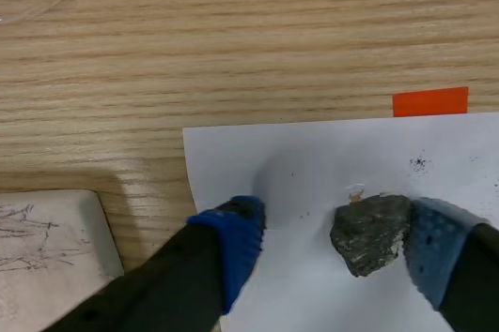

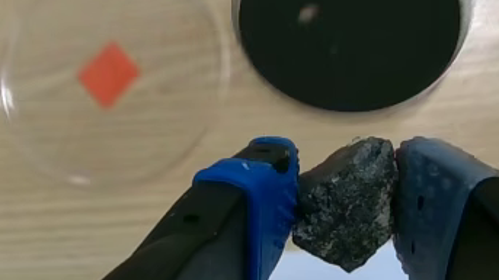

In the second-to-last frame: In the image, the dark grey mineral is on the right.
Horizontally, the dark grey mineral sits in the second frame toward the right.
